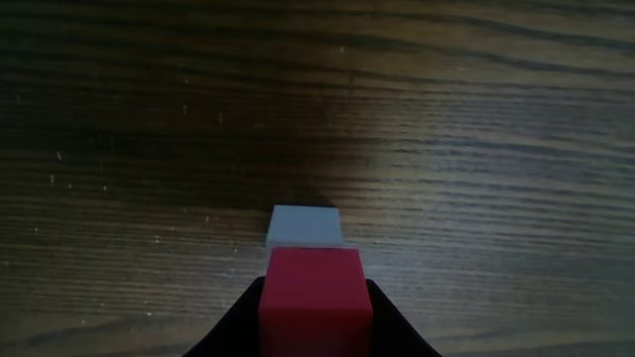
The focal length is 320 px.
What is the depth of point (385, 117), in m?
0.118
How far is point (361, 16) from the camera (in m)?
0.107
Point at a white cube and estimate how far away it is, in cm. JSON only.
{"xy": [305, 227], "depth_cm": 11.1}
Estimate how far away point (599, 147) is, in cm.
12.2
